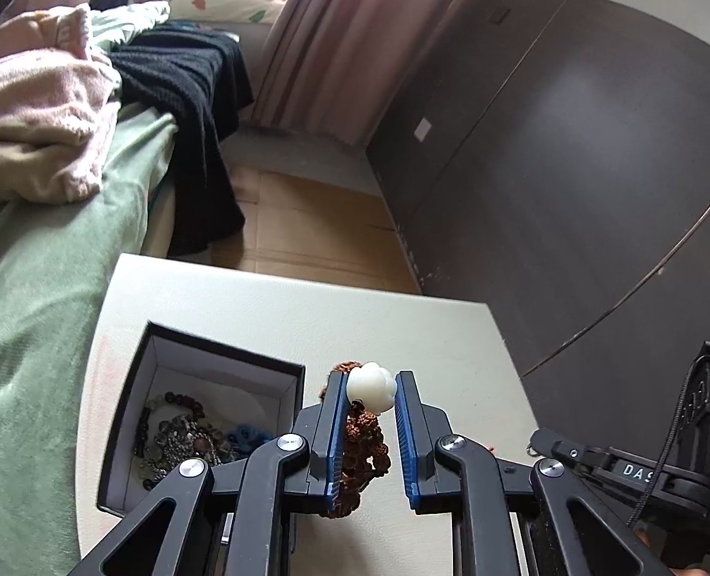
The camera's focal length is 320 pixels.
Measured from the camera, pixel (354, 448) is 10.0 cm away.
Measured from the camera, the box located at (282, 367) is 19.4 cm away.
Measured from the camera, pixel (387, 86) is 133.4 cm away.
